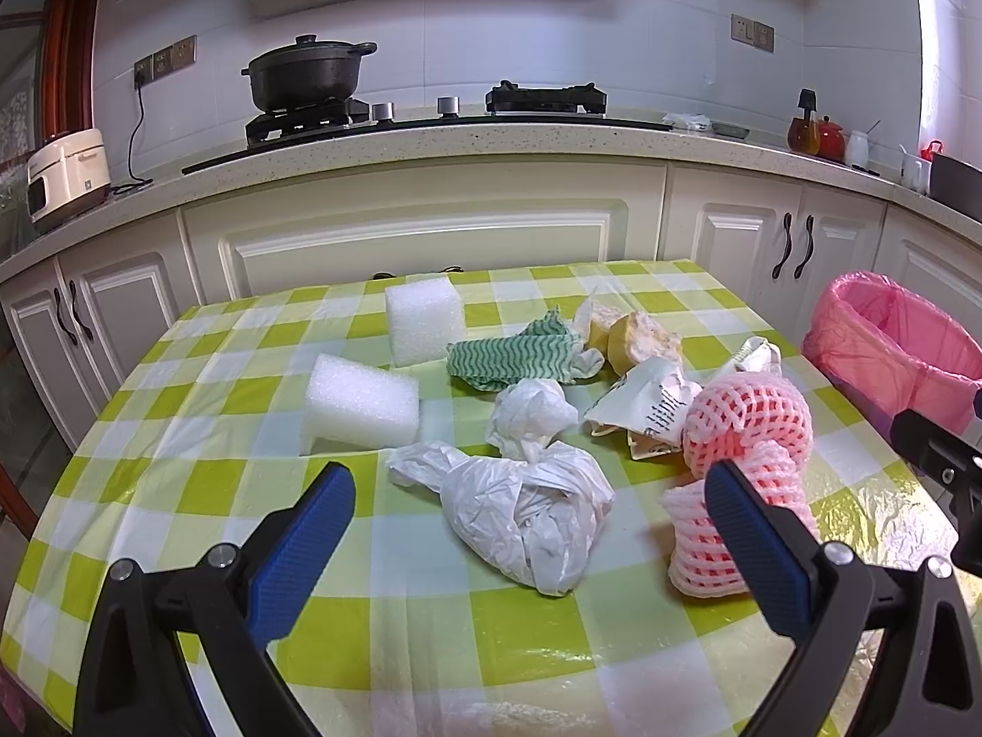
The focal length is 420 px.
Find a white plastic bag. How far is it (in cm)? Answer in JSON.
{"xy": [530, 519], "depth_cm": 20.1}
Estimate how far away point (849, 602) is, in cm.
4.9
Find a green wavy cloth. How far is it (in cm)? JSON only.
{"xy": [545, 349], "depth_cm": 28.4}
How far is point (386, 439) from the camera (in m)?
0.286
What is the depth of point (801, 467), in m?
0.228
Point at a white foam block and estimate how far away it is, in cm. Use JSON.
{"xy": [427, 309], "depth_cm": 35.8}
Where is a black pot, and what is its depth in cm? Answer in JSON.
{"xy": [305, 73], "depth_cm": 54.7}
